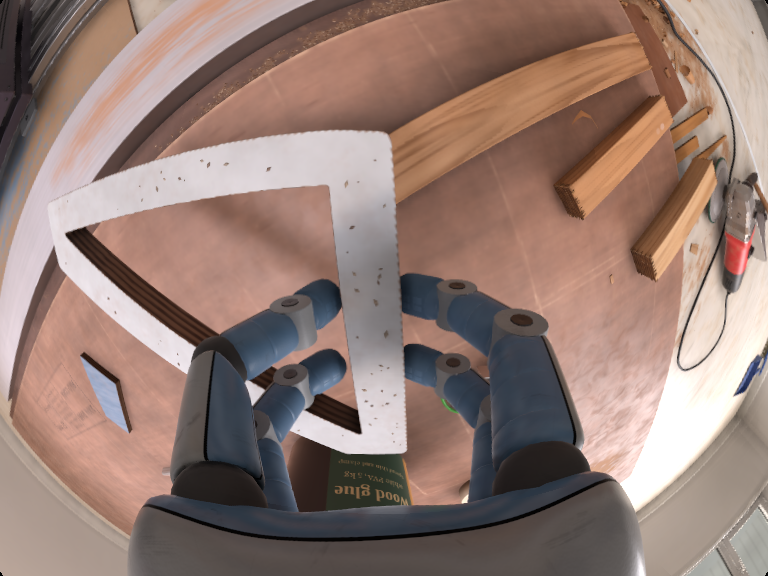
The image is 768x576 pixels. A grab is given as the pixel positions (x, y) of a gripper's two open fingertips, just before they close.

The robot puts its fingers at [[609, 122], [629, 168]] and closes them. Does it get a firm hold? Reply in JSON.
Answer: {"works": true}

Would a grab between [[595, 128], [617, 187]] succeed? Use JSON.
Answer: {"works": true}

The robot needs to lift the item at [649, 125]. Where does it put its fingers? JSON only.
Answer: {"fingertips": [[622, 102], [638, 165]]}

